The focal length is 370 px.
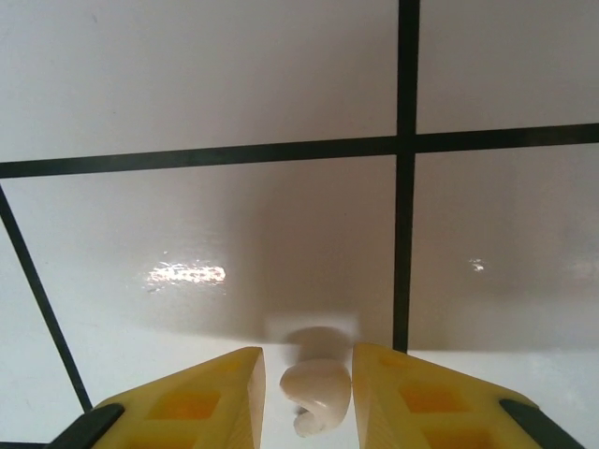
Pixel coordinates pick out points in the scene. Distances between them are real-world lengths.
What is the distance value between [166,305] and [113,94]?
55 millimetres

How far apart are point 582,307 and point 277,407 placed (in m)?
0.087

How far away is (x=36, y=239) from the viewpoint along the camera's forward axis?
9.6cm

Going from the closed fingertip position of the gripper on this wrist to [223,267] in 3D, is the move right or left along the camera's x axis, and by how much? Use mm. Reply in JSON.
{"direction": "left", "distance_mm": 21}

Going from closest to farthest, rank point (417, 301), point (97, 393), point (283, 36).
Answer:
point (283, 36) < point (417, 301) < point (97, 393)

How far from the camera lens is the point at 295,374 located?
9.5 cm

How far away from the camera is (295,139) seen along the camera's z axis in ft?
0.260

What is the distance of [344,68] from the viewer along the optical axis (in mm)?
73

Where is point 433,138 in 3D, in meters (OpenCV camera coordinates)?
(0.028, -0.019, 0.076)

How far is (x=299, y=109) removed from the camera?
0.252 ft

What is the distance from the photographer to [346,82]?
0.242 ft

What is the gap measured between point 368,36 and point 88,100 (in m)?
0.061

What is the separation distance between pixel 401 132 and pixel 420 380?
0.162 ft

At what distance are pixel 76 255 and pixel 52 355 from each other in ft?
0.131

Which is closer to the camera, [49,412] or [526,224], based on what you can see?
[526,224]

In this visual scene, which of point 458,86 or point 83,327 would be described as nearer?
point 458,86

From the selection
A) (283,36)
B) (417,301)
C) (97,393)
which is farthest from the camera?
(97,393)

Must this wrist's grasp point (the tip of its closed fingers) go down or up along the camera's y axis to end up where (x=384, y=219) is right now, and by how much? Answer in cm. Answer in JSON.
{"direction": "up", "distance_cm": 3.6}

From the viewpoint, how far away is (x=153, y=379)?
4.45 inches

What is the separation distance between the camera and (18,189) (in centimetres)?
9.1

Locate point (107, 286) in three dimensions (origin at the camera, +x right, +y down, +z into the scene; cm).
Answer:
(-5.2, 1.6, 10.0)

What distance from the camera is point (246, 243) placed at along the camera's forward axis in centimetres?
9.1

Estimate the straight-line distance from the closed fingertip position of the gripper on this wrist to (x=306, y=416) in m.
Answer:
0.021

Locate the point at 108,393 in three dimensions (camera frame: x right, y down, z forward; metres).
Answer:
(-0.061, 0.053, 0.118)

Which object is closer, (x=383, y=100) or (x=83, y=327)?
(x=383, y=100)

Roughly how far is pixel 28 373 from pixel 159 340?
0.050 m

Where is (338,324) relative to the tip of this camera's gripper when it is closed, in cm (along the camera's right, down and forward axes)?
(0.8, -0.9, 0.5)
